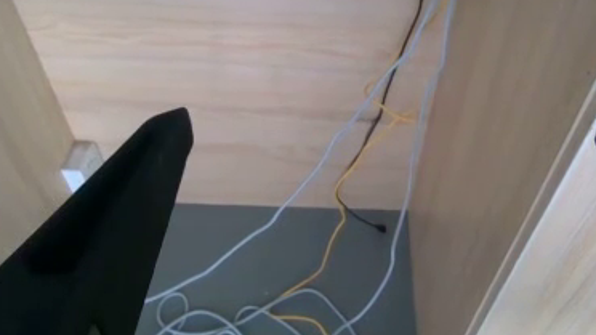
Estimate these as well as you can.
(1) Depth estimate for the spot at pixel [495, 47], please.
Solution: I'd estimate 63.9 cm.
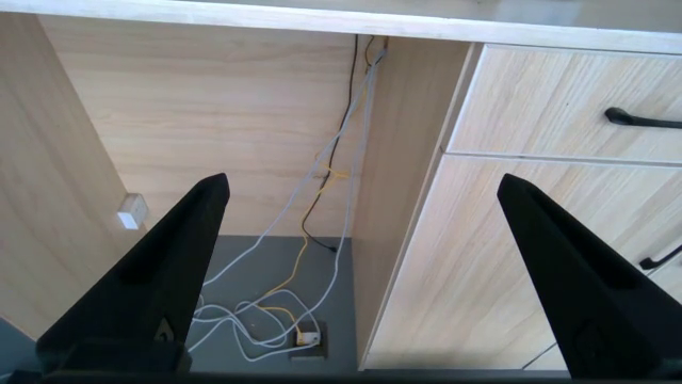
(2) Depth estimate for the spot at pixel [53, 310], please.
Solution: I'd estimate 87.4 cm.
